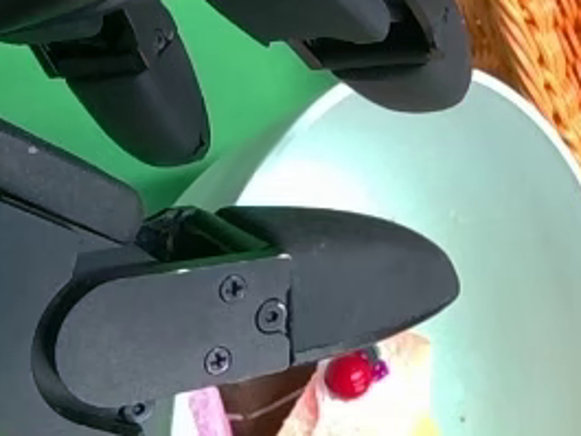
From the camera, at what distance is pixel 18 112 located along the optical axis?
0.262 m

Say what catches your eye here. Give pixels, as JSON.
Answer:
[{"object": "bowl", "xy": [531, 305]}]

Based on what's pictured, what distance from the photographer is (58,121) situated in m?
0.269

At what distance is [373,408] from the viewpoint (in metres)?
0.290

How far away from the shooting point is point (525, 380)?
333 millimetres

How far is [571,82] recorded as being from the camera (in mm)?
469

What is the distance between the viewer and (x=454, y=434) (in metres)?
0.340

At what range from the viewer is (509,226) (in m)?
0.316
